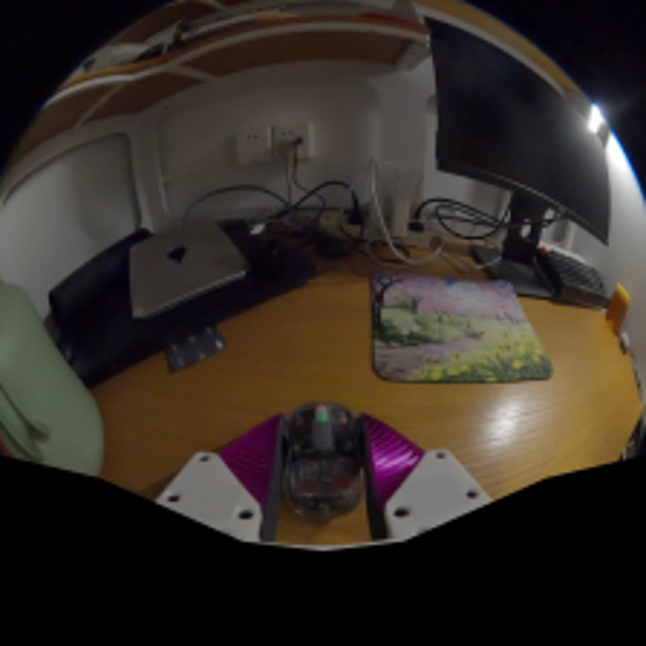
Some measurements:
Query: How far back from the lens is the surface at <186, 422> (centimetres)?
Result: about 20.3 cm
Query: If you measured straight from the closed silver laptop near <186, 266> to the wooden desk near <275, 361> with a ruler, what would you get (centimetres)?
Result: about 21.1 cm
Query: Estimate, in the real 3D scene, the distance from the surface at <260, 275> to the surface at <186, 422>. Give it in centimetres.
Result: about 21.7 cm
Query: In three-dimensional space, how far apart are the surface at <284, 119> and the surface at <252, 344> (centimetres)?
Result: about 50.1 cm
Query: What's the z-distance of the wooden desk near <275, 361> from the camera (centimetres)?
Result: about 26.5 cm
